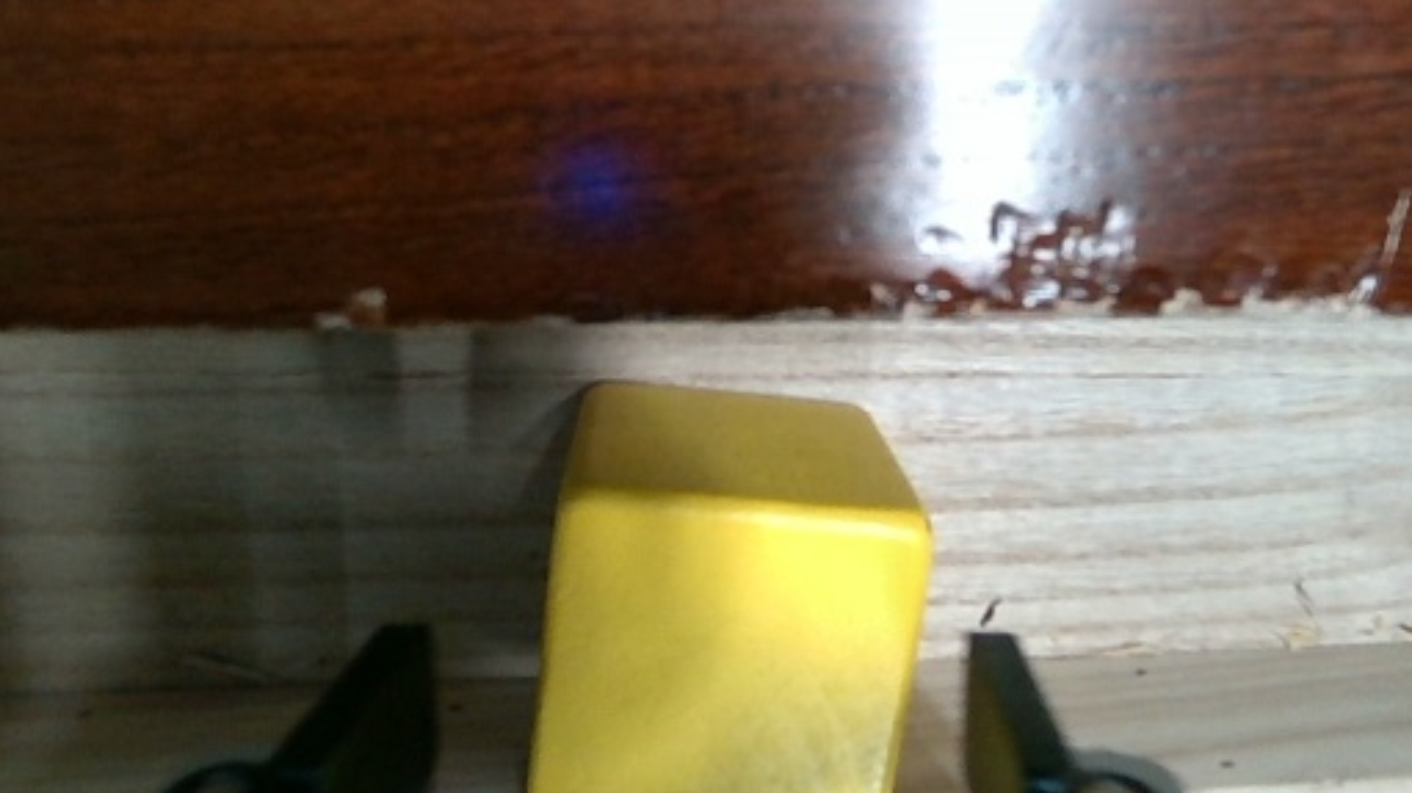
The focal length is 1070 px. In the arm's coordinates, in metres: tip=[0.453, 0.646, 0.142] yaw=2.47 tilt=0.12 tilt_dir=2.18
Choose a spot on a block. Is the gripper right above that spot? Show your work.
Block: pixel (730, 620)
Where the gripper would land: (707, 672)
Error right in the image: about 0.002 m
Error up in the image: about 0.020 m
Image right, in the arm's axes = (cos(yaw), sin(yaw)) = (cos(2.47), sin(2.47)) = (-0.783, 0.622)
Image up, in the arm's axes = (-sin(yaw), cos(yaw)) = (-0.622, -0.783)
Move = error right * image right + error up * image up = 0.002 * (-0.783, 0.622) + 0.020 * (-0.622, -0.783) = (-0.014, -0.014) m
New position = tip + move = (0.453, 0.646) + (-0.014, -0.014) = (0.439, 0.632) m
Length of the move = sqrt((-0.014)^2 + (-0.014)^2) = 0.01980 m
Lined up (within 0.02 m)? 0.01980 < 0.02, so yes
